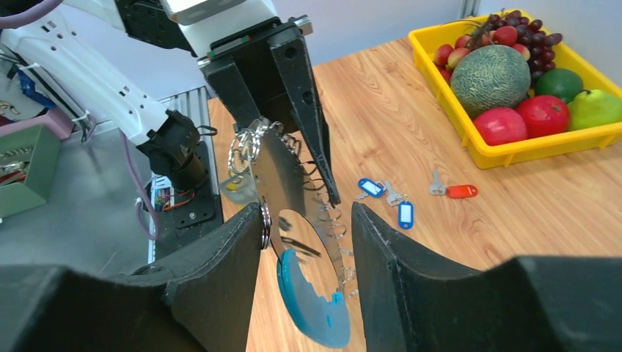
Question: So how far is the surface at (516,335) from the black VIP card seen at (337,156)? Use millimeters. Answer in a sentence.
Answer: I don't see the black VIP card anywhere in the frame.

Question: Check whether the camera can see a red tag.
Answer: yes

Question: What distance separates the keys seen at (372,188) from the camera? Use millimeters. Tell me briefly.
Answer: Close to 521mm.

Question: What's the length of the vector from the surface at (31,44) to the surface at (226,72)? Use millimeters. Tell me briefly.
Answer: 339mm

